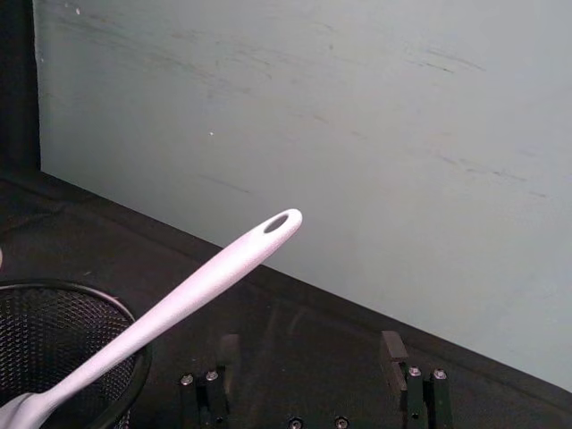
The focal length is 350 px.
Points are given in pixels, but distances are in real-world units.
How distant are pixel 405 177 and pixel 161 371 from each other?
1.679 ft

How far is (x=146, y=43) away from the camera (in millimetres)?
668

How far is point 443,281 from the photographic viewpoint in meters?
0.683

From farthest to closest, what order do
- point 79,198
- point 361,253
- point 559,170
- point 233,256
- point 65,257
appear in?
point 361,253 > point 559,170 > point 79,198 > point 65,257 > point 233,256

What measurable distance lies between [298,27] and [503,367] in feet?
1.846

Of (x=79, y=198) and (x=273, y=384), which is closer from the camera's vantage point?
(x=273, y=384)

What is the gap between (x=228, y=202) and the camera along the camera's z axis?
742mm

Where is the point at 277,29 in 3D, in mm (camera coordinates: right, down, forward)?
(-14, -317, 599)

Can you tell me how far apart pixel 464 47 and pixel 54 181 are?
60.5 centimetres

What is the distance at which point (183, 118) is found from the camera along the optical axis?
702 mm

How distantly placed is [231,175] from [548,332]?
0.688m

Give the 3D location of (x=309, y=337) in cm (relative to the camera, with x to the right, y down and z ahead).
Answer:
(2.2, 11.3, 32.3)

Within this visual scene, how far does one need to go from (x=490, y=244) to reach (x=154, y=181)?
2.256 feet

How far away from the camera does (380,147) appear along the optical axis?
624 mm

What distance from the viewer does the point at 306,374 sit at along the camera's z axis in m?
0.292

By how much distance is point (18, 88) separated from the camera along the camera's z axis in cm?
72.2

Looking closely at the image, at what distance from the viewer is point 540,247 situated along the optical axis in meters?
0.617

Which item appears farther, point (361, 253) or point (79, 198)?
point (361, 253)

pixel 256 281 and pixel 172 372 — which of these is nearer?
pixel 172 372

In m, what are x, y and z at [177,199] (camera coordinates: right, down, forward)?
(-0.238, -0.033, 0.774)

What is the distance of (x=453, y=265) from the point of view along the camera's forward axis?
0.666m

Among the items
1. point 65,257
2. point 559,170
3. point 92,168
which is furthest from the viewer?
point 92,168

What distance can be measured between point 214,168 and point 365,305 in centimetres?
42.6
